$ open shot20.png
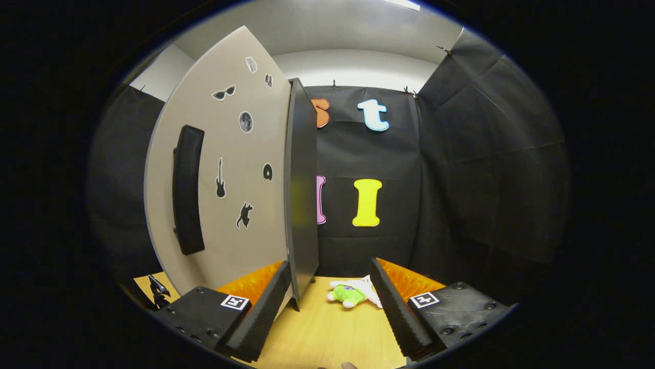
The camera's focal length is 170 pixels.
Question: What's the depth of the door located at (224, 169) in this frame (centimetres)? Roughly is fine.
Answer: 20

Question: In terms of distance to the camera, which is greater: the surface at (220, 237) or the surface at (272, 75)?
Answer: surface at (272, 75)

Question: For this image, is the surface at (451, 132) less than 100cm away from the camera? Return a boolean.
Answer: true

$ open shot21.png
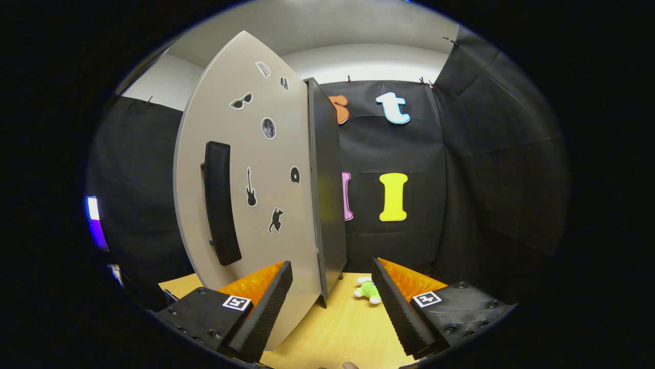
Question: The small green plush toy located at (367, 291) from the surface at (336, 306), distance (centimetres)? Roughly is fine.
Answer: 14

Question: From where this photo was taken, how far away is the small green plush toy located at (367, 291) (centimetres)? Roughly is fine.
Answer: 49

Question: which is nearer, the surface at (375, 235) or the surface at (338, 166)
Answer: surface at (338, 166)

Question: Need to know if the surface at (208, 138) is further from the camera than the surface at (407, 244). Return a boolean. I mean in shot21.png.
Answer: false

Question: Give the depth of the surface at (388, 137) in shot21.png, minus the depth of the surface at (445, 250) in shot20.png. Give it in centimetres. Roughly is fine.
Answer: 21

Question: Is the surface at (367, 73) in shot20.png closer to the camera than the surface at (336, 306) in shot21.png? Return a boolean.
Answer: false

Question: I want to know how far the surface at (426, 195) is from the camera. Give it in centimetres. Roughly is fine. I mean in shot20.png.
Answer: 80

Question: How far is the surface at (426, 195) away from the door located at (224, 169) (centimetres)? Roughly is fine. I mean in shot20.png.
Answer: 93

